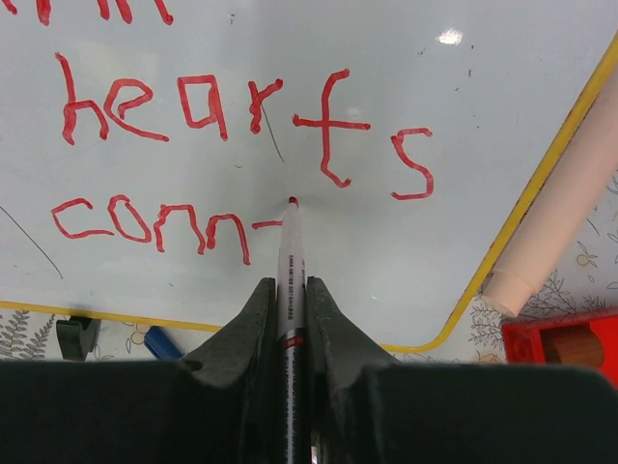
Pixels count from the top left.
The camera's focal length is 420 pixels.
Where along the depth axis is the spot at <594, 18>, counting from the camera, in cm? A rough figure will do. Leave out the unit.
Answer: 15
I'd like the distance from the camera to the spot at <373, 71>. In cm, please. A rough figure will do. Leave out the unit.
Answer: 16
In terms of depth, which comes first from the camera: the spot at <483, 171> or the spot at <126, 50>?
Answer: spot at <126, 50>
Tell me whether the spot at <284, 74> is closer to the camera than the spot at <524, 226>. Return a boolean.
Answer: true
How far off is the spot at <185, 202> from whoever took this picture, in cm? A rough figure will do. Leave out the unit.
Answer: 20
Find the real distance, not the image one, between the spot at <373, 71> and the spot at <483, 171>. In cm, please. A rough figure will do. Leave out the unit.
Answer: 7
